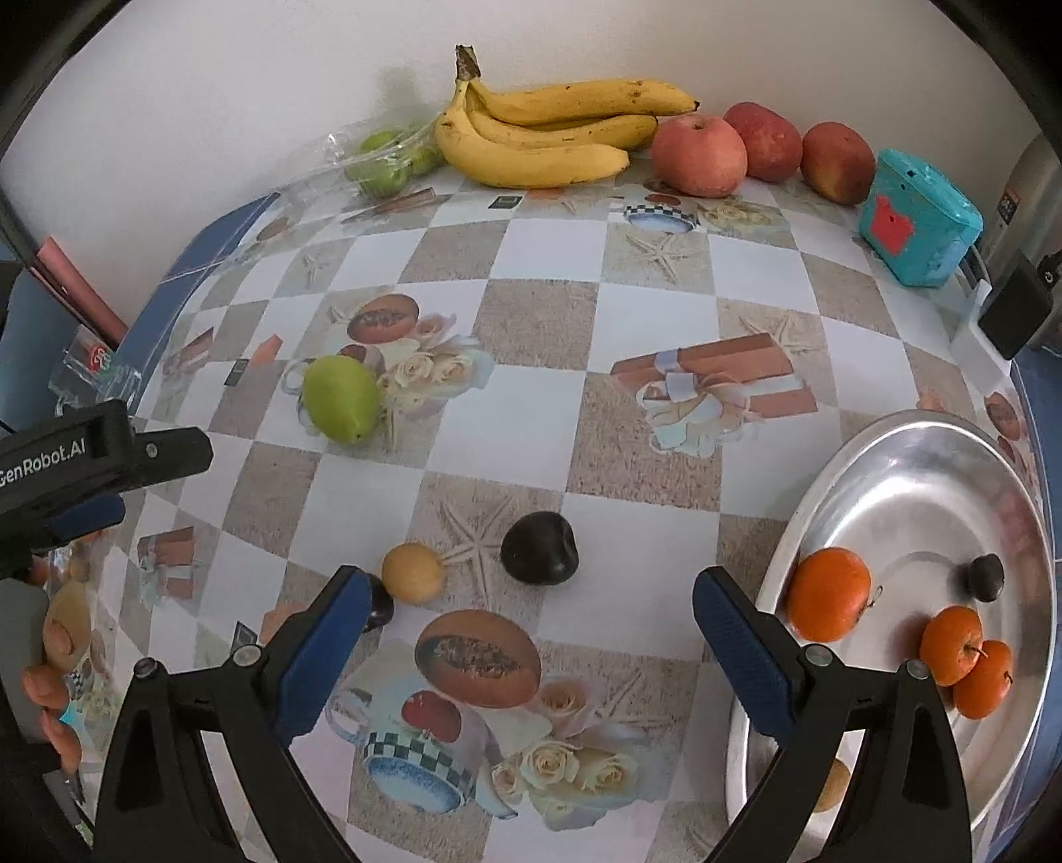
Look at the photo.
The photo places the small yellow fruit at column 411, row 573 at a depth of 5.8 inches.
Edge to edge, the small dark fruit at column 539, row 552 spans 1.1 inches.
